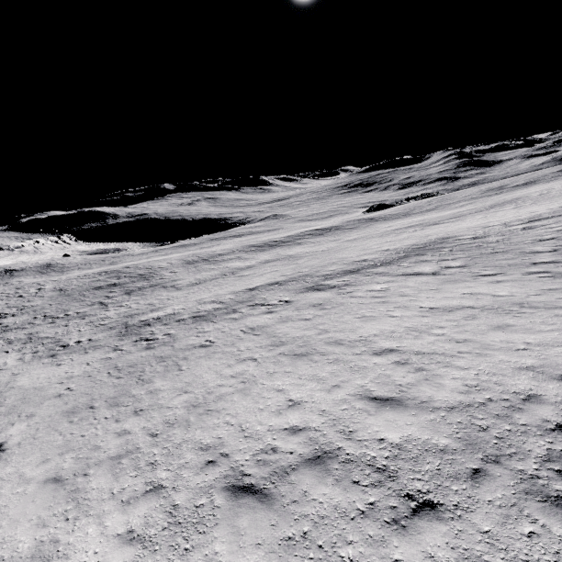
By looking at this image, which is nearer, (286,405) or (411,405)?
(411,405)

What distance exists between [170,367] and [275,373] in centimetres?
561

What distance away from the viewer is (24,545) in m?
6.19

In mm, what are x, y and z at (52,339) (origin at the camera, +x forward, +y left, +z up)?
(24336, 19078, -4900)

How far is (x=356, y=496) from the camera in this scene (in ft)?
18.3

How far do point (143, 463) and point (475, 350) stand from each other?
10339 mm

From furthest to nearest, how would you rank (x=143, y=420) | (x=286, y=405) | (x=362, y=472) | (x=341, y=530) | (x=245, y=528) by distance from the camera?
(x=143, y=420) > (x=286, y=405) > (x=362, y=472) > (x=245, y=528) > (x=341, y=530)

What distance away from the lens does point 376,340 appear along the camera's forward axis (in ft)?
37.3

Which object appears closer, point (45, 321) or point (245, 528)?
point (245, 528)

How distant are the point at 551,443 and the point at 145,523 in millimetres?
8375

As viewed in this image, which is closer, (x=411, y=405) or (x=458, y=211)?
(x=411, y=405)

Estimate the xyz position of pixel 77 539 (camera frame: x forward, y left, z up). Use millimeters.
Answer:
(6017, 4251, -5405)

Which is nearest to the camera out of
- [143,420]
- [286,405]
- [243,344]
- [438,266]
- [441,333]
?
[286,405]

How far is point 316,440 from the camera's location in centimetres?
715

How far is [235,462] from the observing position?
279 inches

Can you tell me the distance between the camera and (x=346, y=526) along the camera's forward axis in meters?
5.08

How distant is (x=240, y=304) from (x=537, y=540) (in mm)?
18130

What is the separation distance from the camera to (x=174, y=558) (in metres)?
5.18

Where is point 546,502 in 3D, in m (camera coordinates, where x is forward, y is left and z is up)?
(4.82, -4.39, -3.67)

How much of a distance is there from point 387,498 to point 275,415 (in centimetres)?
369

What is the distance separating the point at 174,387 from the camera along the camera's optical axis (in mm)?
11558

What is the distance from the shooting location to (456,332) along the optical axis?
1060 cm

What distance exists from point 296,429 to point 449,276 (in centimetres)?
1328
